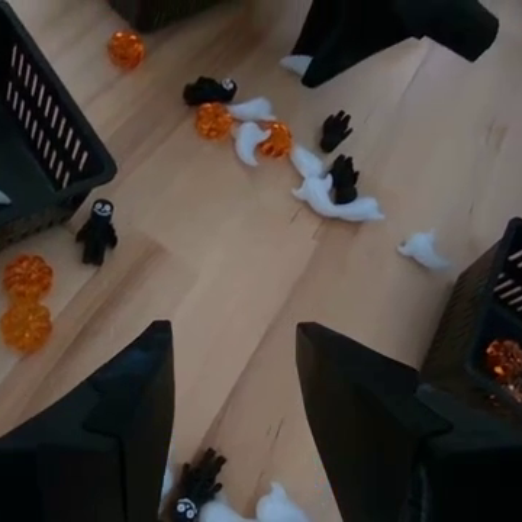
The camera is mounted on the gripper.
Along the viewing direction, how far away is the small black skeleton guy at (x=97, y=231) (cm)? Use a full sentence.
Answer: The range from the camera to the small black skeleton guy at (x=97, y=231) is 24.2 centimeters.
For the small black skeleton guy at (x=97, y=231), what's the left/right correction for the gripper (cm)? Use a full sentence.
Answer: Relative to the jaws, the side-to-side position of the small black skeleton guy at (x=97, y=231) is 6.4 centimeters to the left.
